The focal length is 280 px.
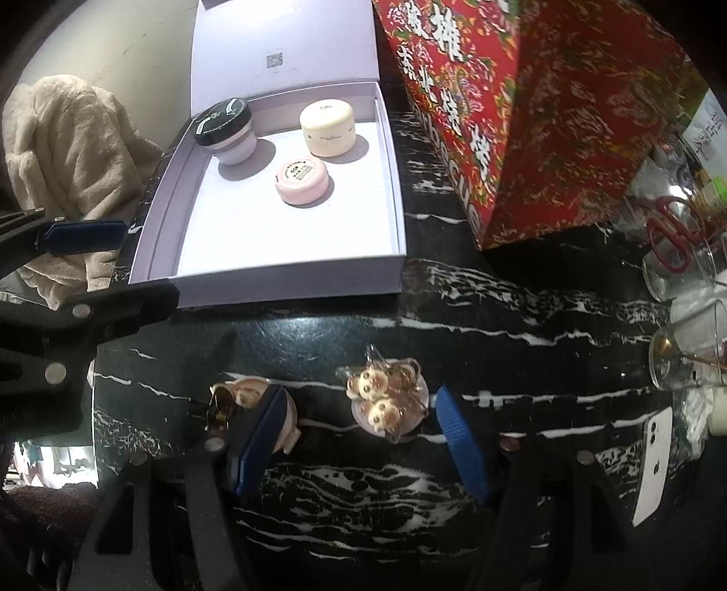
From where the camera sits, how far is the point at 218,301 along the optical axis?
21.5cm

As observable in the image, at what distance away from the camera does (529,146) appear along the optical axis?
0.389 ft

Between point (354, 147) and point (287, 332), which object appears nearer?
point (287, 332)

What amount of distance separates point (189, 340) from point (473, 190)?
26.9 cm

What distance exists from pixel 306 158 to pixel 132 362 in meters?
0.269

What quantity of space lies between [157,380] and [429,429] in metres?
0.244

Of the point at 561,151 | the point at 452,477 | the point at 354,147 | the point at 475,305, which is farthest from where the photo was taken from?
the point at 354,147

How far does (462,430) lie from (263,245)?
0.706 feet

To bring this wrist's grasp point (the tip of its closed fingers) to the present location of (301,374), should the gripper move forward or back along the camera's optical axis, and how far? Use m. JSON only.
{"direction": "forward", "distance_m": 0.075}

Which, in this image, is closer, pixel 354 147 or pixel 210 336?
pixel 210 336

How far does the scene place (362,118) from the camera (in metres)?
0.267

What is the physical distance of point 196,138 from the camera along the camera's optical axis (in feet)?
0.670

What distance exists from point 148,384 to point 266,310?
0.148m

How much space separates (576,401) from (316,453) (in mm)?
225

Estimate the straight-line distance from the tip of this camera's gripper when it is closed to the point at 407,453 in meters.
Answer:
0.092

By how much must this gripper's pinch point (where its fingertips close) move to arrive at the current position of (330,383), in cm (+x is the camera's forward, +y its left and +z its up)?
(7.3, 2.3, -1.5)

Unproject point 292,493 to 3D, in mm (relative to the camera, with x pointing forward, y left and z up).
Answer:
(180, 53, -138)

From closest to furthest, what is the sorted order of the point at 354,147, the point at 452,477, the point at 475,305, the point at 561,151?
the point at 561,151 < the point at 452,477 < the point at 475,305 < the point at 354,147

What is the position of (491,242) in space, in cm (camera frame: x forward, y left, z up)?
(21.4, -11.2, 6.2)

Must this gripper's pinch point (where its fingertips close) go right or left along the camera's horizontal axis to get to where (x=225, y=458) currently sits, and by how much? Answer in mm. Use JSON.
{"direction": "left", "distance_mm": 42}

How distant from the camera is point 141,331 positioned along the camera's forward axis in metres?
0.222

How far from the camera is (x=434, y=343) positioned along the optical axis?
206mm

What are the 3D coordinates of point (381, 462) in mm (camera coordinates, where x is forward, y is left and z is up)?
(185, -16, -108)

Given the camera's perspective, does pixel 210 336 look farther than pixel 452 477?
Yes

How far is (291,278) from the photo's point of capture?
0.184 metres

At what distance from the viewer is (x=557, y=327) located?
202 millimetres

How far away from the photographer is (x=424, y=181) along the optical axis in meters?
0.246
